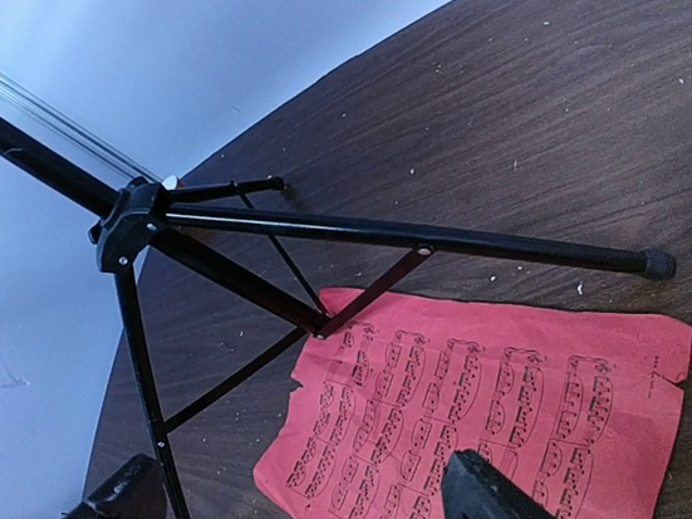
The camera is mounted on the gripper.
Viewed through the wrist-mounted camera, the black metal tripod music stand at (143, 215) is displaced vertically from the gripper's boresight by 16 millimeters up.
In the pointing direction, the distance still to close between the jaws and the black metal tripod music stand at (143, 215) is 151 millimeters.
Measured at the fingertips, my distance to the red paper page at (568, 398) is 199 millimeters.
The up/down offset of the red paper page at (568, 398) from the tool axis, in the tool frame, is 75 millimeters down.
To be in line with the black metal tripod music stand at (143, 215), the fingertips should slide 86 millimeters to the left.
